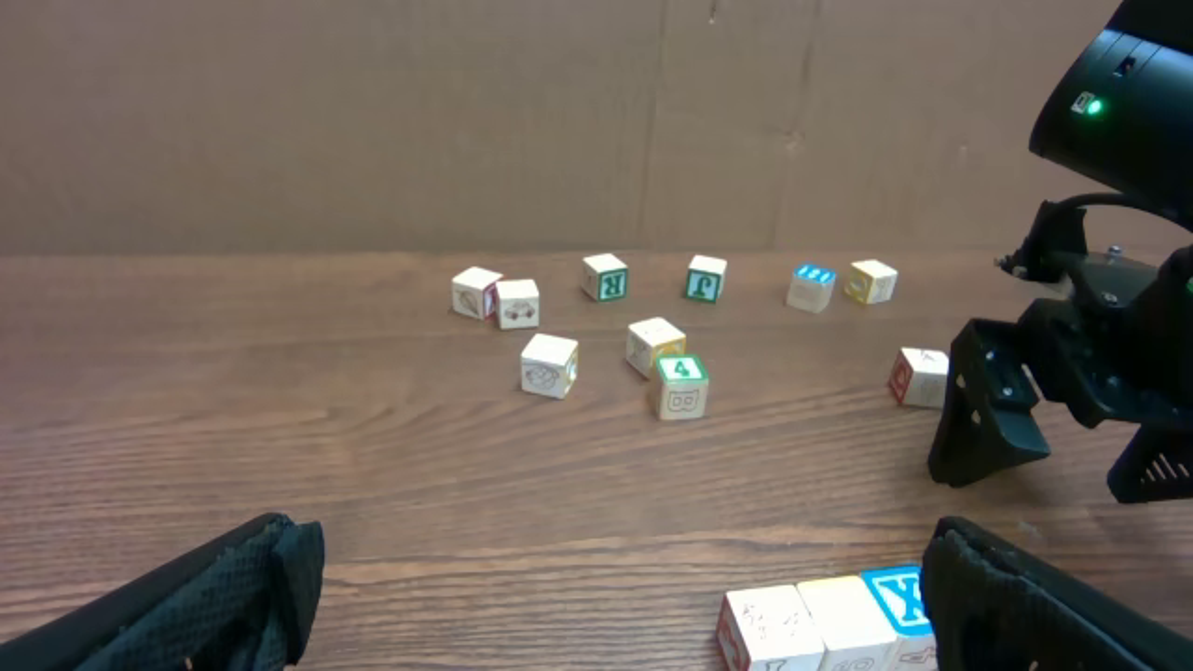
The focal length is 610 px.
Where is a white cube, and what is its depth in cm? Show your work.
Position in the image: (552, 353)
Opposite edges: (520, 360), (577, 371)
Span in the image = √((577 - 520)² + (371 - 360)²) = 58 px
True span ≈ 3.8 cm
Depth = focal length × true span / span in the image = 610 × 3.8 / 58 = 40.0 cm
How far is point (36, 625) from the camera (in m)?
0.249
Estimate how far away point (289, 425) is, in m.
0.366
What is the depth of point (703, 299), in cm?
54.0
